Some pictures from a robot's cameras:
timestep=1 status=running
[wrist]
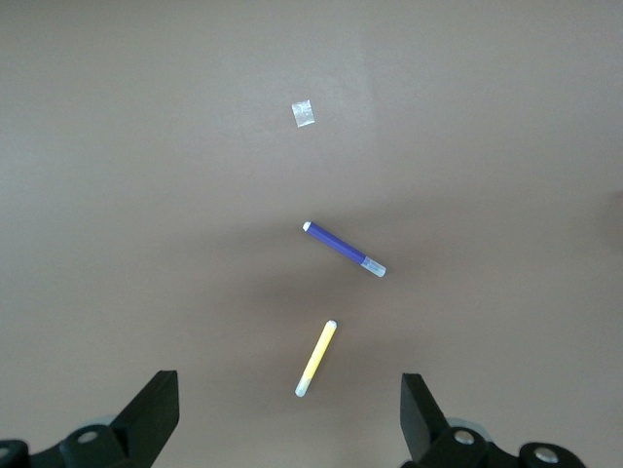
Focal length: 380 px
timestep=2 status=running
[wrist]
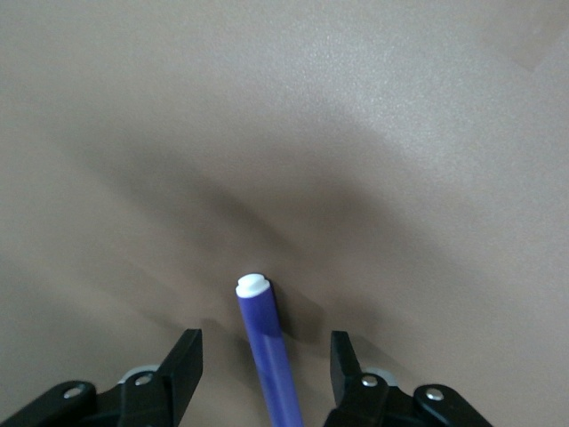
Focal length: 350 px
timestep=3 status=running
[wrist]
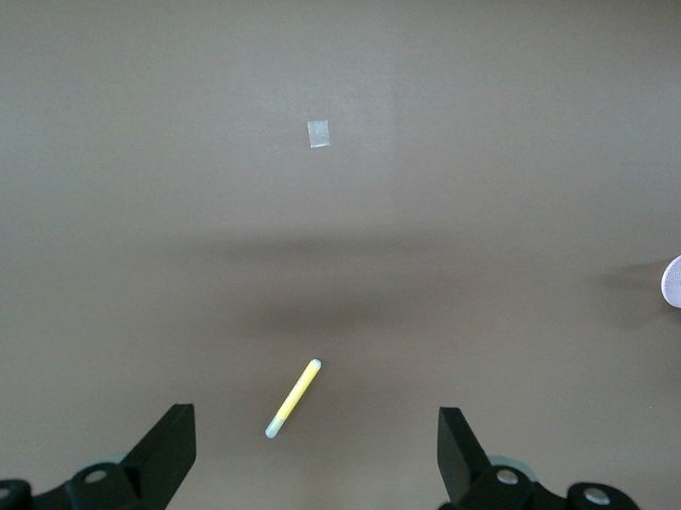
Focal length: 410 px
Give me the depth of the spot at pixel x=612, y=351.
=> Approximately 58.5 cm.
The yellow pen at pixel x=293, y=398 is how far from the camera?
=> Approximately 56.8 cm.
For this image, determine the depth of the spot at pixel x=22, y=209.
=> Approximately 50.2 cm.
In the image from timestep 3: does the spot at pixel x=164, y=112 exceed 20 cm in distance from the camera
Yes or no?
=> Yes.
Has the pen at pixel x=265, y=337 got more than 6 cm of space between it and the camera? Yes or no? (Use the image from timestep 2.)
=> Yes.
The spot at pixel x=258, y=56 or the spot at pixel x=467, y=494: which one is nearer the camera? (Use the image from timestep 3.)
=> The spot at pixel x=467, y=494.
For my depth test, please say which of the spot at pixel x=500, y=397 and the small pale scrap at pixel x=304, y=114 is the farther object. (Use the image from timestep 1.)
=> The spot at pixel x=500, y=397.
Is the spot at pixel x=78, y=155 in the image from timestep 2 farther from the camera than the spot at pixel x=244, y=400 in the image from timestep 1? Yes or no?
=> No.
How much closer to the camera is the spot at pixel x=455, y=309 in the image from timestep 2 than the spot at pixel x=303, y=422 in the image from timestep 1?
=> 45.2 cm.
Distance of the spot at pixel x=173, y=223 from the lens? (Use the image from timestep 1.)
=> Approximately 53.1 cm.
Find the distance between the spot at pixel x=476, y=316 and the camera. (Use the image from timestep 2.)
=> Approximately 15.1 cm.
